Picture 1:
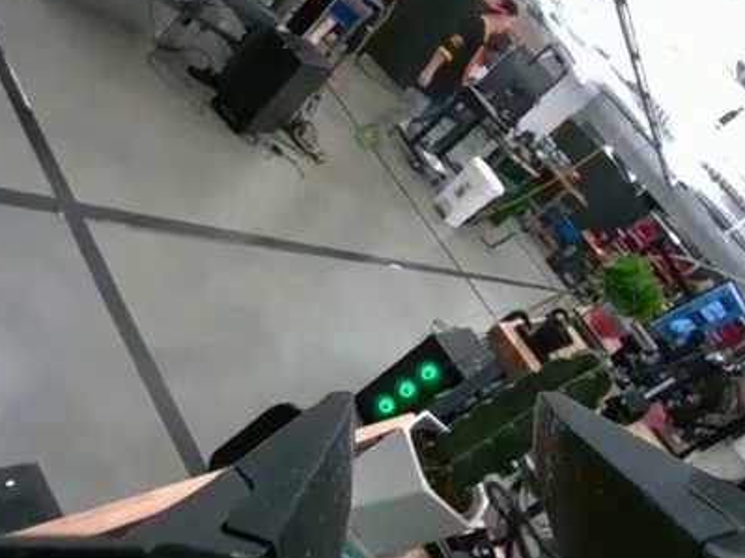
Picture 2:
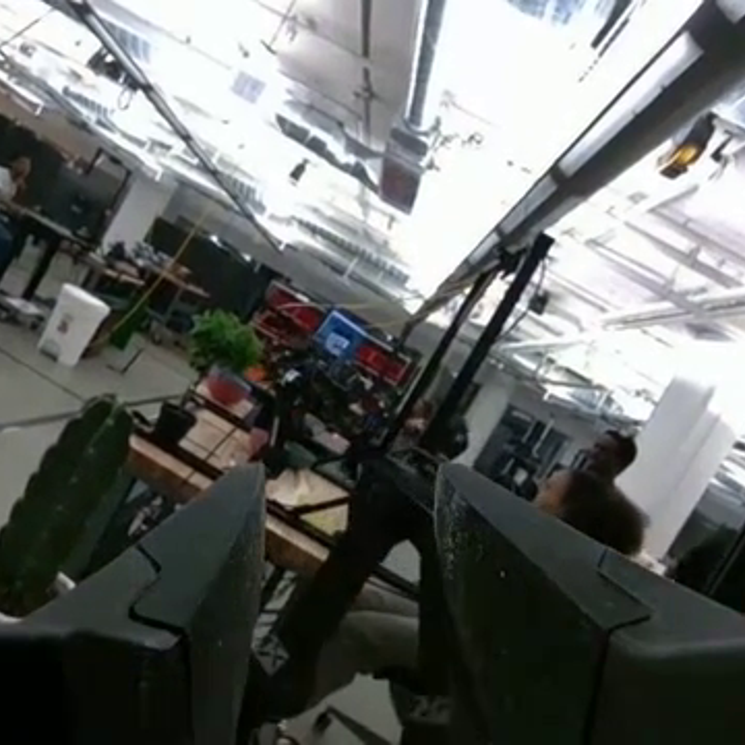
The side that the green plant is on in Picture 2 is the left.
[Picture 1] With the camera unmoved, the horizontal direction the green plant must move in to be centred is left.
